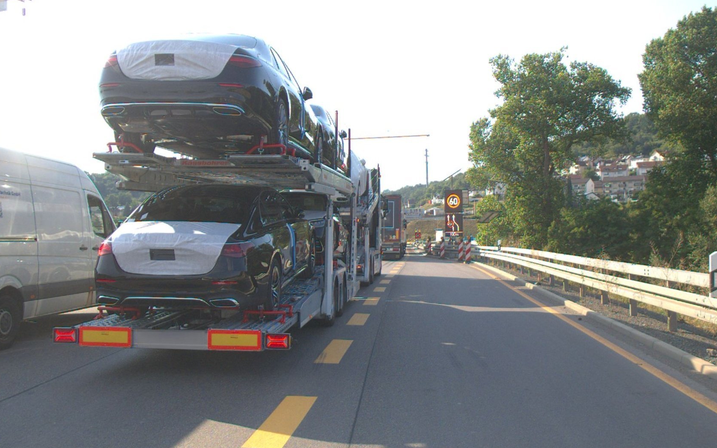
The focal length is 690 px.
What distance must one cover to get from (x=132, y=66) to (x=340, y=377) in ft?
12.0

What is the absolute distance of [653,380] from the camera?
704cm

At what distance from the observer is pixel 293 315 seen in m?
8.35

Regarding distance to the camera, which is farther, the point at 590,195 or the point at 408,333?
the point at 590,195

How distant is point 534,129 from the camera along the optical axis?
3099 inches

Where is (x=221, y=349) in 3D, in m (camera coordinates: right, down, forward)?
(-1.36, 1.19, 6.89)

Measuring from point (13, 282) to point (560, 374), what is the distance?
275 inches

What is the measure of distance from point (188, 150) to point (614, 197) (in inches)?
2936

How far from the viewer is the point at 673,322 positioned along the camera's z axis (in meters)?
10.8

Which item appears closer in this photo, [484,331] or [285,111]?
[285,111]

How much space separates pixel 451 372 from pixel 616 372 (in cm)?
179

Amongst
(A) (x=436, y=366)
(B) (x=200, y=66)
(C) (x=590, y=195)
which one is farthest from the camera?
(C) (x=590, y=195)

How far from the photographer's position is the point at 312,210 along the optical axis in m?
13.0

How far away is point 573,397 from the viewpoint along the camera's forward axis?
20.9ft

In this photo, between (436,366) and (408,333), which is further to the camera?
(408,333)

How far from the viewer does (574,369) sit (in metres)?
7.71

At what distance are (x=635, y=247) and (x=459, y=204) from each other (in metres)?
32.0

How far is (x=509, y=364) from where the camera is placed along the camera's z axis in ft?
26.3

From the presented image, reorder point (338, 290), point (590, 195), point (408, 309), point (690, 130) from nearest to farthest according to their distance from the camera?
point (338, 290)
point (408, 309)
point (690, 130)
point (590, 195)

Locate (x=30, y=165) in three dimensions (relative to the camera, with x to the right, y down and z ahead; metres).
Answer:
(-4.69, -0.80, 9.96)

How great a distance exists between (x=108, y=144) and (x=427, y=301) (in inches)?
369

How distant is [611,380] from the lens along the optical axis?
277 inches

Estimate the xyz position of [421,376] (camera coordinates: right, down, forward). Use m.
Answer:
(0.66, 1.54, 7.29)
